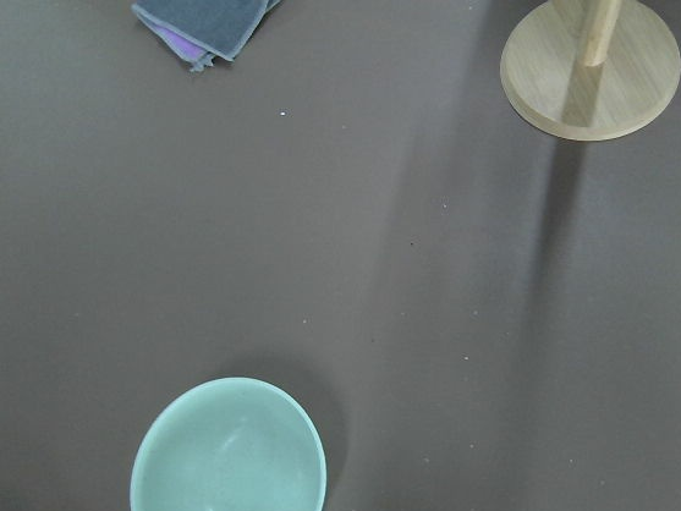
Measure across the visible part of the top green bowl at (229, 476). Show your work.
True size ≈ 13.5 cm
Edges: (131, 482), (325, 482)
Apparent size = 325 - 131 = 194 px
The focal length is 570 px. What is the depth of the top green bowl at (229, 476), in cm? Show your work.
Distance = focal length * true size / apparent size = 570 * 13.5 / 194 = 39.7 cm
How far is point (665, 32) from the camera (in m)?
0.489
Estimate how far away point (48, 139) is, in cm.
56.0
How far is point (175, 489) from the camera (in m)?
0.410
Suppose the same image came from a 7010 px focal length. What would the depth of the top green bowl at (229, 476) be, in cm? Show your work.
Distance = focal length * true size / apparent size = 7010 * 13.5 / 194 = 487.8 cm
